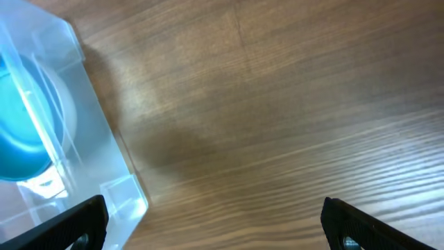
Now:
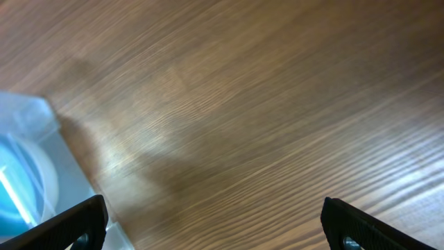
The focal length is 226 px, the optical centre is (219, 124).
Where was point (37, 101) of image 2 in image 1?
[62, 23]
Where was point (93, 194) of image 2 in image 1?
[112, 139]
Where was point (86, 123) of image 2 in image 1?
[115, 61]
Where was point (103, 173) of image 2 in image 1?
[126, 119]
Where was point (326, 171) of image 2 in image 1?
[373, 164]
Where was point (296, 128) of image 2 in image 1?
[354, 112]
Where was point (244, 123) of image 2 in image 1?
[298, 96]
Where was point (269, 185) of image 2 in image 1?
[308, 166]
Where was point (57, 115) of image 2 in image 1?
[82, 45]
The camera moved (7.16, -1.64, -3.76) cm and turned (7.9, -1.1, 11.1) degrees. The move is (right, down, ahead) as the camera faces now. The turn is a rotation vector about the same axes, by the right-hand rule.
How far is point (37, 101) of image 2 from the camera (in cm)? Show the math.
Match in image 1: (62, 23)
Lens distortion: small
Corrected for the turn = (62, 23) rotated by (-7.9, 1.1, -11.1) degrees = (62, 89)
Parallax in x = 62 - 37 = 25 px
Pixels from centre = 62 - 219 = -157 px
Depth = (focal length × move right - pixels from centre × move ahead) / parallax = (226 × 7.16 - (-157) × (-3.76)) / 25 = (1618.16 - 590.32) / 25 = 1027.84 / 25 = 41.1 cm
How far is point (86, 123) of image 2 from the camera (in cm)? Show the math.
Match in image 1: (115, 61)
Lens distortion: small
Corrected for the turn = (115, 61) rotated by (-7.9, 1.1, -11.1) degrees = (116, 114)
Parallax in x = 116 - 86 = 30 px
Pixels from centre = 116 - 219 = -103 px
Depth = (focal length × move right - pixels from centre × move ahead) / parallax = (226 × 7.16 - (-103) × (-3.76)) / 30 = (1618.16 - 387.28) / 30 = 1230.88 / 30 = 41.0 cm
